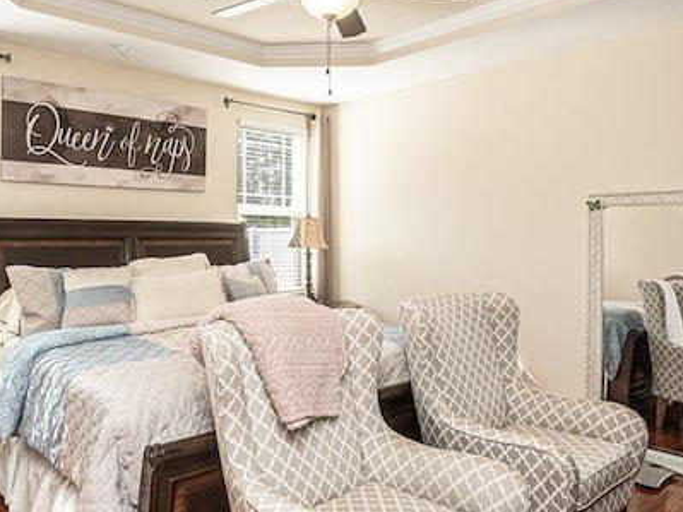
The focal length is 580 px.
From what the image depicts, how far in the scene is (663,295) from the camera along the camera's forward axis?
12.4 feet

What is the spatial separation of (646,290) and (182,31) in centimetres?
357

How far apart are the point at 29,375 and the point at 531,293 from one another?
10.9 ft

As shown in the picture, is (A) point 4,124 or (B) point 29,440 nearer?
(B) point 29,440

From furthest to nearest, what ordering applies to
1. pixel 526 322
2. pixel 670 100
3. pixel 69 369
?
1. pixel 526 322
2. pixel 670 100
3. pixel 69 369

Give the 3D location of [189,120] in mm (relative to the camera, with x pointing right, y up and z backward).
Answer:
(-1294, 1146, -4812)

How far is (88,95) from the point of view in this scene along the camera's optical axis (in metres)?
4.20

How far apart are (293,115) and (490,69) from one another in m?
1.97

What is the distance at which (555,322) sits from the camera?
167 inches

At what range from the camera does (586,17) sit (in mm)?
3539

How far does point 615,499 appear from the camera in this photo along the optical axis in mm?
2489

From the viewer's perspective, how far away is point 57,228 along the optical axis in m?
3.95

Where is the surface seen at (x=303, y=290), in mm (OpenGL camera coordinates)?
(-380, -335, -5749)

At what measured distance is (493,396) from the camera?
9.20ft

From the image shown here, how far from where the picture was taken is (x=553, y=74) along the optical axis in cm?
419

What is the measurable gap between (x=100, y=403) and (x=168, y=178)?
2.88 m

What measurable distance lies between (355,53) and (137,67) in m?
1.72

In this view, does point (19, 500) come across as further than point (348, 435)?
Yes

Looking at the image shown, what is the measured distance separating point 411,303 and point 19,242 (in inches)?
107

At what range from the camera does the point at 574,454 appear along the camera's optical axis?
2.40 meters

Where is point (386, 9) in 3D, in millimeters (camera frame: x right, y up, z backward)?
(285, 1602, -3719)

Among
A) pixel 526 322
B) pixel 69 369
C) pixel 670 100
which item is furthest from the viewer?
pixel 526 322

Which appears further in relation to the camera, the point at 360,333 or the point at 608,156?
the point at 608,156
